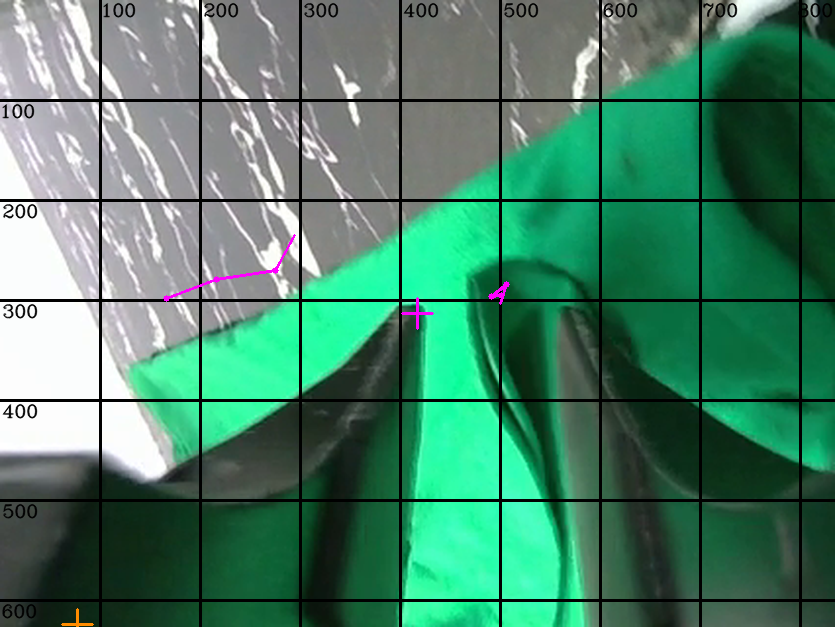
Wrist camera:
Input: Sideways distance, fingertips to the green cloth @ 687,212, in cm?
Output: Right by 3.0 cm
